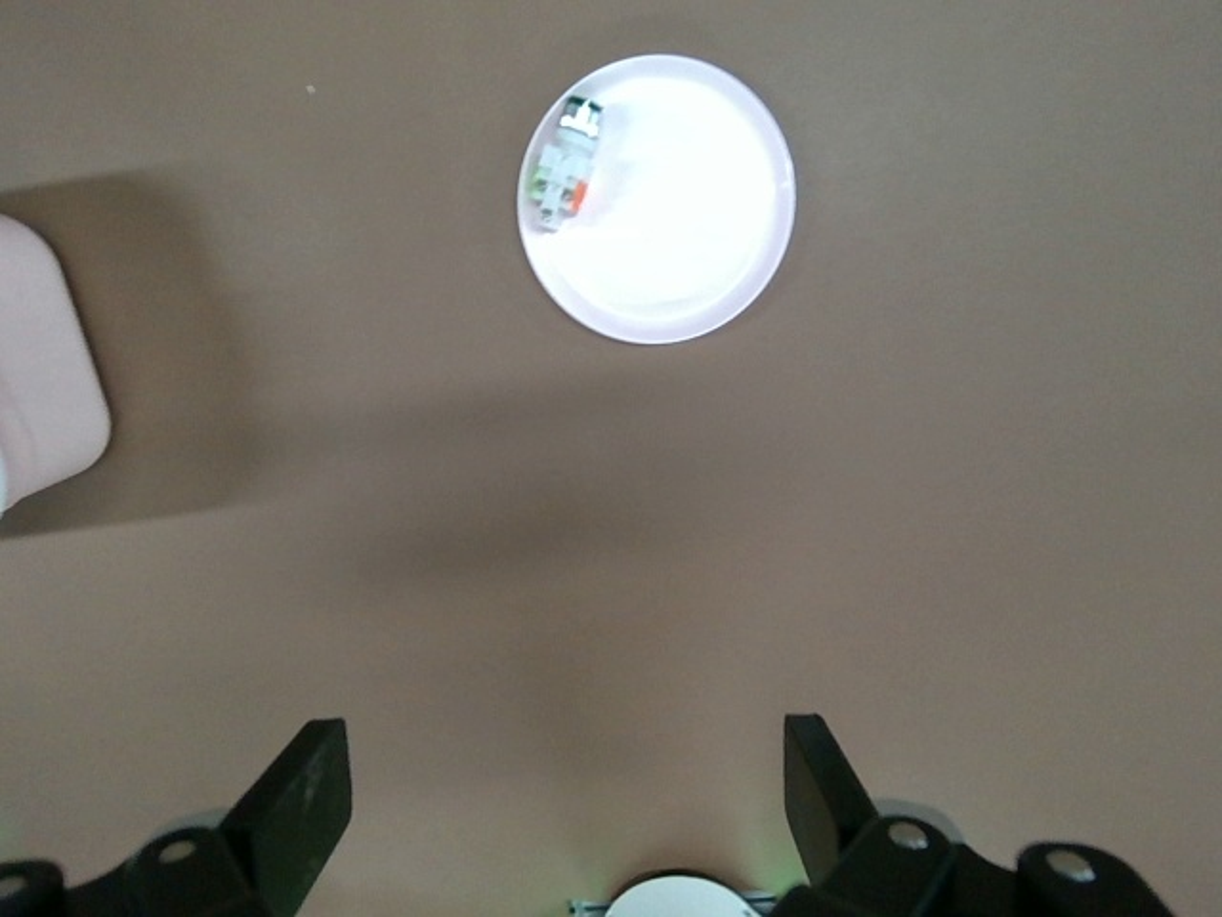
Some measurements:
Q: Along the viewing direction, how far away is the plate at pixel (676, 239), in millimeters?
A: 514
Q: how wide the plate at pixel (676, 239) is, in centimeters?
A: 18.6
